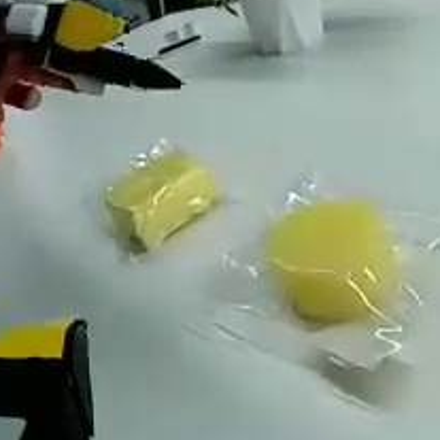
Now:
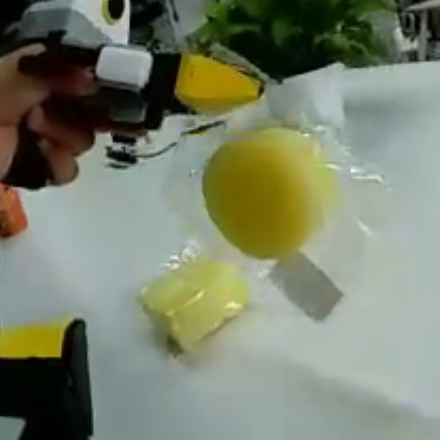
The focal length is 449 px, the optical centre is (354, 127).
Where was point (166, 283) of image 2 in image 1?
[132, 181]
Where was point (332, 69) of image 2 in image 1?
out of view
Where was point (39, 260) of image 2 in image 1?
[11, 181]
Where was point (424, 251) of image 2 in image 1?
[400, 151]
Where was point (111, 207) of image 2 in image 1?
[84, 121]
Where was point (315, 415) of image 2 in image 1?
[281, 313]
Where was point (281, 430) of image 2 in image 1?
[244, 329]
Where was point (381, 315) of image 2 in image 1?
hidden
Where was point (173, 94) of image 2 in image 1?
moved
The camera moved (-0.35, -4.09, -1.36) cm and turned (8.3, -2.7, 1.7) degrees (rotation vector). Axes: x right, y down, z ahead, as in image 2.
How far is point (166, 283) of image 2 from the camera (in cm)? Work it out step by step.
In image 1: (132, 181)
Lens distortion: too large to triangulate
Depth by eye ≈ 38.5 cm
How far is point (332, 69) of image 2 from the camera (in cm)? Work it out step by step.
In image 1: out of view, so can't triangulate
Depth by eye ≈ 79.7 cm
